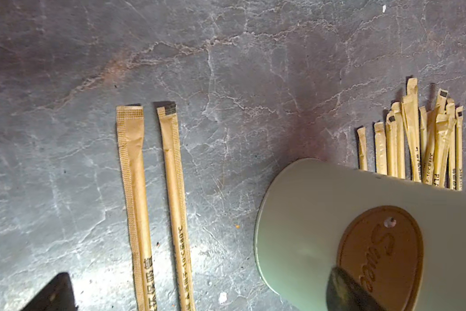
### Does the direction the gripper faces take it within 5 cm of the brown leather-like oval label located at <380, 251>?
No

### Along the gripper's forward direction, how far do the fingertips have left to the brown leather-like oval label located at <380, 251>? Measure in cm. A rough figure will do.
4 cm

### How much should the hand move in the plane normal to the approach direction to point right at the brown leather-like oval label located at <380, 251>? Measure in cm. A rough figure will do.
Right 9 cm, then down 4 cm

